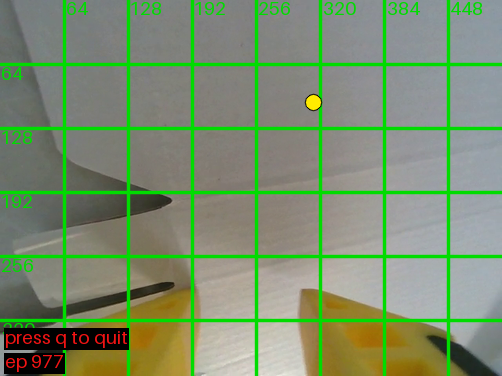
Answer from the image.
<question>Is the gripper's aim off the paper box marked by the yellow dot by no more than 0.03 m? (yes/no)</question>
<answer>no</answer>
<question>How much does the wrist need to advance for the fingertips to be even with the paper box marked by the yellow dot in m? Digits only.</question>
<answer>0.029</answer>
